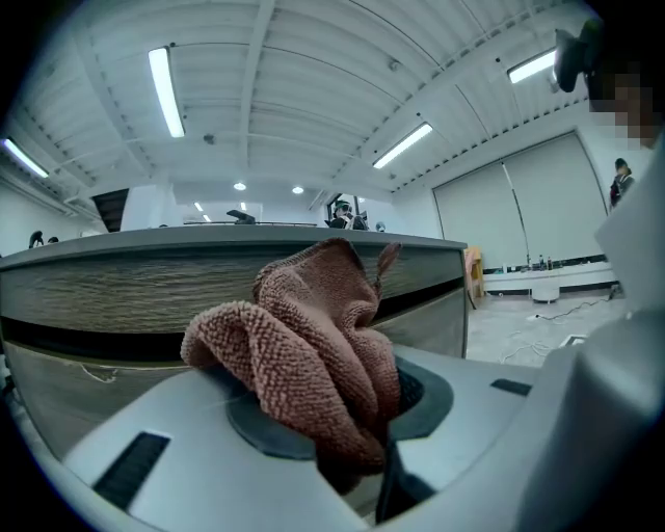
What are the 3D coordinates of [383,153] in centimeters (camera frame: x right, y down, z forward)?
(83.7, -189.6, 226.3)

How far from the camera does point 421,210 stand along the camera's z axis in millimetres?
3384

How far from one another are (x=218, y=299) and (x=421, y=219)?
413.5 cm

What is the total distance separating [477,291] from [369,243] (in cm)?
337.0

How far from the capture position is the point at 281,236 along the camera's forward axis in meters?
0.11

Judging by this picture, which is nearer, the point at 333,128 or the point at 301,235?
the point at 301,235

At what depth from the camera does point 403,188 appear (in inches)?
146.14

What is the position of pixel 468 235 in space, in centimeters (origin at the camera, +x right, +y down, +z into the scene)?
(270.7, -60.3, 258.9)

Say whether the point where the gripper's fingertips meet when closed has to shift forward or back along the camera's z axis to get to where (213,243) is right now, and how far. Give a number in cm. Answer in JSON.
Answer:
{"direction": "back", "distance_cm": 2.2}

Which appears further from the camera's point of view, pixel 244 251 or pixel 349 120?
pixel 349 120

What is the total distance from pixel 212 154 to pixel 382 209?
4310mm

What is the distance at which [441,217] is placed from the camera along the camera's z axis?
119.55 inches

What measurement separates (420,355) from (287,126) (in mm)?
2803

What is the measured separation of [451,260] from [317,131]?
272.0cm

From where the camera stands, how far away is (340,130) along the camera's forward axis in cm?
198.8

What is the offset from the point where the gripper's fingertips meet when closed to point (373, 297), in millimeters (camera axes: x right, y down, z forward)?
(21, -29, 2)

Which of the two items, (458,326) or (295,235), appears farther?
(458,326)

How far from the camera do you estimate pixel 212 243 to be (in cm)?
8.7

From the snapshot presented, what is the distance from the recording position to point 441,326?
0.711ft

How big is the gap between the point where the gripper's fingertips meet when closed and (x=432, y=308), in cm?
16.7

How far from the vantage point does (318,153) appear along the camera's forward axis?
97.24 inches

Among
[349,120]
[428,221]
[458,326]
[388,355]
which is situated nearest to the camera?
[388,355]

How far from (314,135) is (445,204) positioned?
2972 mm

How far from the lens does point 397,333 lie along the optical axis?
16.6 centimetres

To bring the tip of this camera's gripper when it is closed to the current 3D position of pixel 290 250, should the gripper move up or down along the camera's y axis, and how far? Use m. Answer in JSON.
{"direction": "up", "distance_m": 0.064}

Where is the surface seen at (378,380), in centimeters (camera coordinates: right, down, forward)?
(2.6, 6.9, 7.9)

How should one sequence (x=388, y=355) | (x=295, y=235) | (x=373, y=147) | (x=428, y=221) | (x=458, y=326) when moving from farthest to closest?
(x=428, y=221) → (x=373, y=147) → (x=458, y=326) → (x=295, y=235) → (x=388, y=355)
